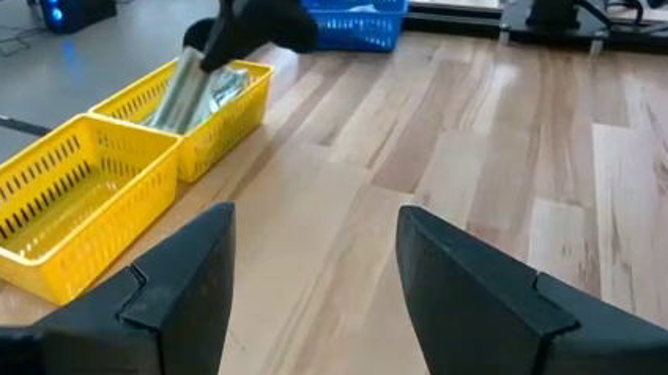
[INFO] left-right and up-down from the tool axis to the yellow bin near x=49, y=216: left by 19.7 cm, down by 14.0 cm
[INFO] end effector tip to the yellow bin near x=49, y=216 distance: 36.7 cm
